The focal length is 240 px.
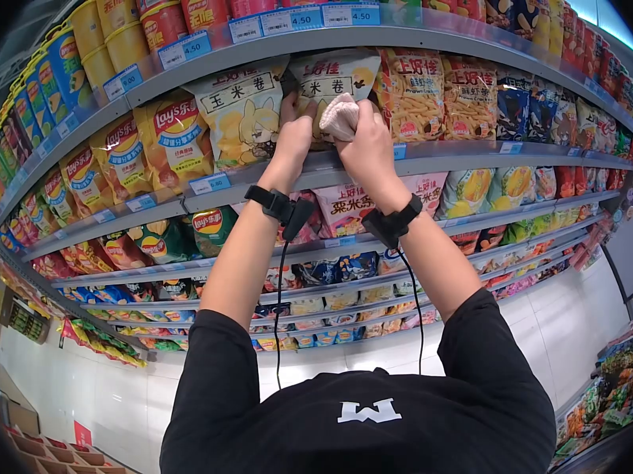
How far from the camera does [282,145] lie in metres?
0.32

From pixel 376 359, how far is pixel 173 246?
1300mm

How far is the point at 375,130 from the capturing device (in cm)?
30.6

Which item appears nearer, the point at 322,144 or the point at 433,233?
the point at 433,233

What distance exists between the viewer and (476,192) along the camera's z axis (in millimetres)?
510

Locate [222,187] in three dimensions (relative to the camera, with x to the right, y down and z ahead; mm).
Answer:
(-178, -93, 431)

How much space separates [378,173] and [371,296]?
0.72m

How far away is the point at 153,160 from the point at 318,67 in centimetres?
33.1

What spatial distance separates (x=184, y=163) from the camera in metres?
0.38

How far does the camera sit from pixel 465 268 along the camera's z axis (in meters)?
0.31

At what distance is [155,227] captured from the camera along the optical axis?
1.670ft

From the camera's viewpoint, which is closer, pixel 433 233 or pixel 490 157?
pixel 433 233

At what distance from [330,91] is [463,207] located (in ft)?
1.48

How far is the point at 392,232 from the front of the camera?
1.129ft

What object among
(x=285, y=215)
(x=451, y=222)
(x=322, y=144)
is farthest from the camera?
(x=451, y=222)

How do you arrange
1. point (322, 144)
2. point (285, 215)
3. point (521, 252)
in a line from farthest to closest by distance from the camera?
point (521, 252) → point (322, 144) → point (285, 215)

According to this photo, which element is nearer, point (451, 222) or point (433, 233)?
point (433, 233)

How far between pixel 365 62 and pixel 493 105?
28.8cm

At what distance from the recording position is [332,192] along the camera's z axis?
1.634ft

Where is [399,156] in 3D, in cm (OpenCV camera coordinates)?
(15.1, -14.7, 41.0)

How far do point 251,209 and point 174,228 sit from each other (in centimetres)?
37.9

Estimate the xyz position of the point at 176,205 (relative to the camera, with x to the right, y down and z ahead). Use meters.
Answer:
(-0.283, -0.063, 0.431)

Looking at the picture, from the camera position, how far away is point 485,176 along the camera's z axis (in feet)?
1.60
